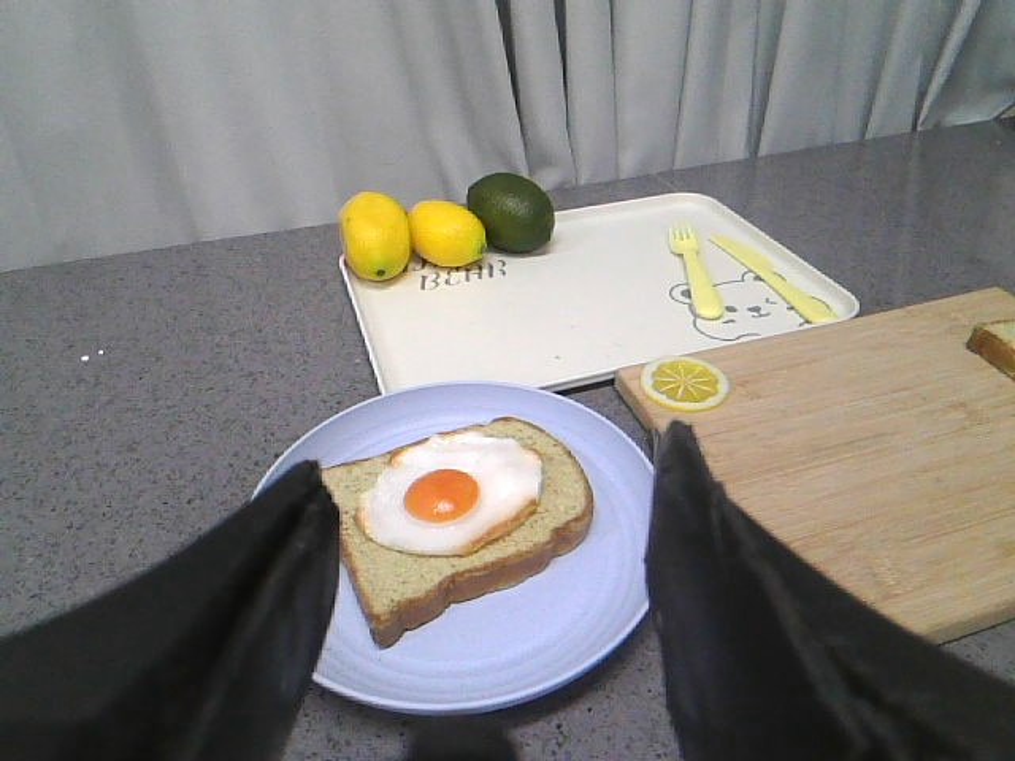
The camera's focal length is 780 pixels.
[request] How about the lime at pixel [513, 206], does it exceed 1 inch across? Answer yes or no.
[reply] Yes
